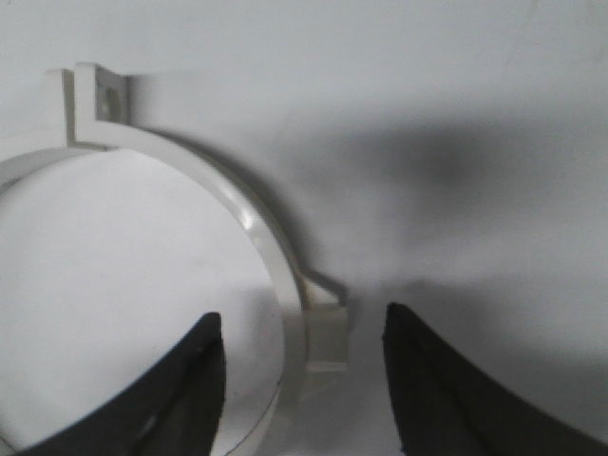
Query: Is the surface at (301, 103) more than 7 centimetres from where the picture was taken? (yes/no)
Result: yes
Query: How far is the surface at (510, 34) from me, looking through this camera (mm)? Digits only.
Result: 135
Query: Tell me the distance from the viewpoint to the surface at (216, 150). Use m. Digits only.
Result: 0.141
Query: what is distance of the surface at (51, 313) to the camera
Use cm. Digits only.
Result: 14.6
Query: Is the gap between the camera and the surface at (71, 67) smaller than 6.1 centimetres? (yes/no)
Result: no
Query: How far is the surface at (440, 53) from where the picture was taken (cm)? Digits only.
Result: 13.6
